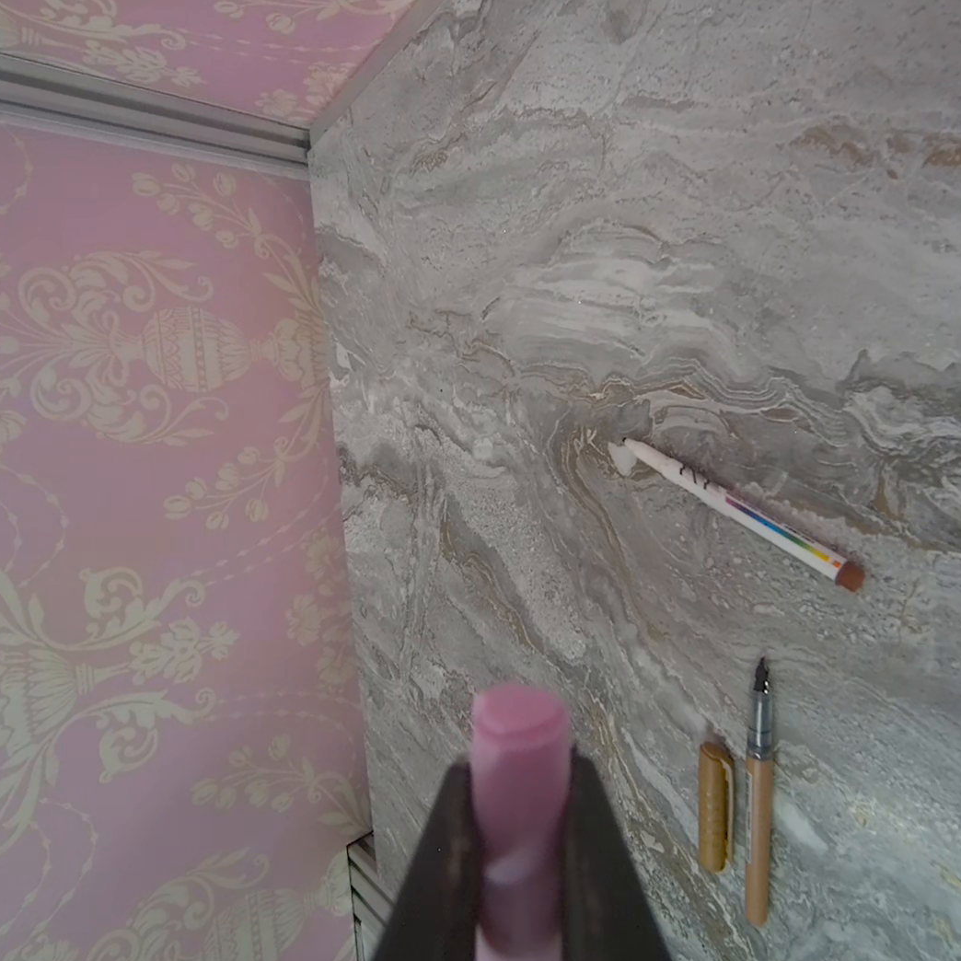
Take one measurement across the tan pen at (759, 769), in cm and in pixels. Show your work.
Real size ≈ 12.3 cm
Opposite edges: (757, 925), (762, 658)
Size in the image = √((762 − 757)² + (925 − 658)²) = 267 px
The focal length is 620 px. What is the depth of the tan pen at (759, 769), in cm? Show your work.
Depth = focal length × real size ÷ size in the image = 620 × 12.3 ÷ 267 = 28.6 cm
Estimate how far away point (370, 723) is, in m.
0.621
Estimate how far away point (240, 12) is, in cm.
49.7
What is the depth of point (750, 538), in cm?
29.3
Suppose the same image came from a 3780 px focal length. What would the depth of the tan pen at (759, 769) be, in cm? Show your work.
Depth = focal length × real size ÷ size in the image = 3780 × 12.3 ÷ 267 = 174.1 cm
